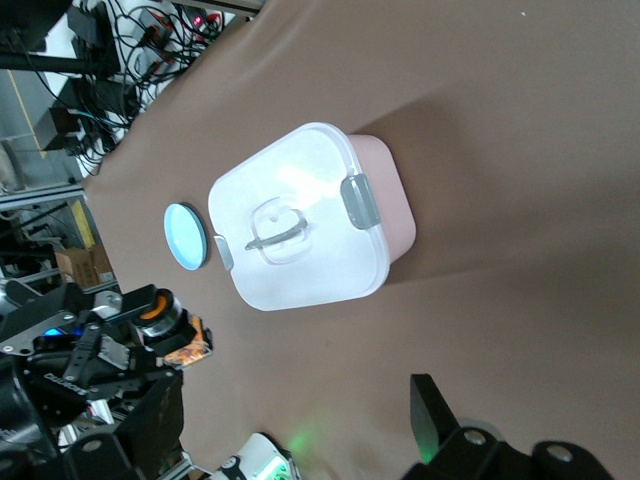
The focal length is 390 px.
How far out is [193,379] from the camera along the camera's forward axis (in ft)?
4.229

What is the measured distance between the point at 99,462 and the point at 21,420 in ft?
1.116

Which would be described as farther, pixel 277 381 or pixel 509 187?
pixel 277 381

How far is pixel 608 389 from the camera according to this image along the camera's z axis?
485mm

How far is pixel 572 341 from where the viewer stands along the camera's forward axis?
1.631 ft

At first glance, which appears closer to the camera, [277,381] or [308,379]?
[308,379]

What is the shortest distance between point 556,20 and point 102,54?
1.127 m

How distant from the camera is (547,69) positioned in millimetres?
439

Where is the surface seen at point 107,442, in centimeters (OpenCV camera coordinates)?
(-5.9, 5.5, 10.5)

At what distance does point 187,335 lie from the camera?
421mm

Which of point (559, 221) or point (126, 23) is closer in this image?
point (559, 221)

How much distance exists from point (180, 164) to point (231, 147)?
22.5 cm

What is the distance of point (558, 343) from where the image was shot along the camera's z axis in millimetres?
509

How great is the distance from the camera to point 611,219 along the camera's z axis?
1.432ft

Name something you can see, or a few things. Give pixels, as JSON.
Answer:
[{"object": "switch", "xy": [154, 307]}]

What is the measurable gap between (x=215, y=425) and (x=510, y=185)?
1.194 m

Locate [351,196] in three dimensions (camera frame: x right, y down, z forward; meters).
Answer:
(0.035, -0.055, 0.471)

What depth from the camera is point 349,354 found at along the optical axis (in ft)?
2.531
